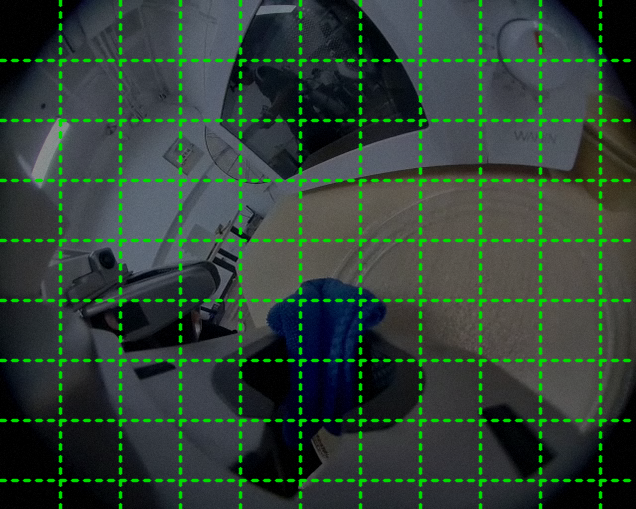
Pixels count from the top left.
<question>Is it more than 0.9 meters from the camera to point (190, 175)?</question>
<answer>Yes</answer>
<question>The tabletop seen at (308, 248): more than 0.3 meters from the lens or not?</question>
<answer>No</answer>
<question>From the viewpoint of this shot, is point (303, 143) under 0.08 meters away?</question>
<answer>No</answer>
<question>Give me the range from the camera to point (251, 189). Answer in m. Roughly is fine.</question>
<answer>Estimated at 2.46 meters.</answer>
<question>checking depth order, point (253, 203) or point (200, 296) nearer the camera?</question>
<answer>point (200, 296)</answer>
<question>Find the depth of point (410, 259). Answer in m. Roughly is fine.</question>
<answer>0.11 meters.</answer>
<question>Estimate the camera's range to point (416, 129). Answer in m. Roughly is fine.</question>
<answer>Close to 0.09 meters.</answer>
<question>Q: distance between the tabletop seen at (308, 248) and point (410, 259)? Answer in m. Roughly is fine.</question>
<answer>That's roughly 0.13 meters.</answer>
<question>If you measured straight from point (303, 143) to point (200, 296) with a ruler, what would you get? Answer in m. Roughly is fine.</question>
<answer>It comes to 0.21 meters.</answer>
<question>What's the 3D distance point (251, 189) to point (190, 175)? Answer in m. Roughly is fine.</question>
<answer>approx 1.09 meters</answer>
